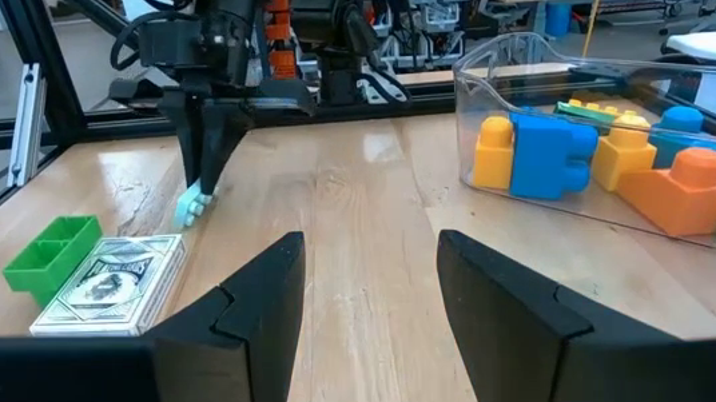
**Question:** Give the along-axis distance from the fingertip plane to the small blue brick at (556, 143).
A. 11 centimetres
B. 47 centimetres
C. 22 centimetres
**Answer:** C

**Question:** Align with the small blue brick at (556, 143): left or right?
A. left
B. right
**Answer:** B

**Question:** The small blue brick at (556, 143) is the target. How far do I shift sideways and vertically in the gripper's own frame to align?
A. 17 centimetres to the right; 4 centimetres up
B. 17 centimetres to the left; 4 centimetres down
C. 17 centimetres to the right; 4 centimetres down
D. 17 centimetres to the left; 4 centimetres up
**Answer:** C

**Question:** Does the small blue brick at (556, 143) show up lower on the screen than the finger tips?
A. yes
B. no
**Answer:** B

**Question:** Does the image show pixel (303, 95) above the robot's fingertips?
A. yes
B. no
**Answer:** A

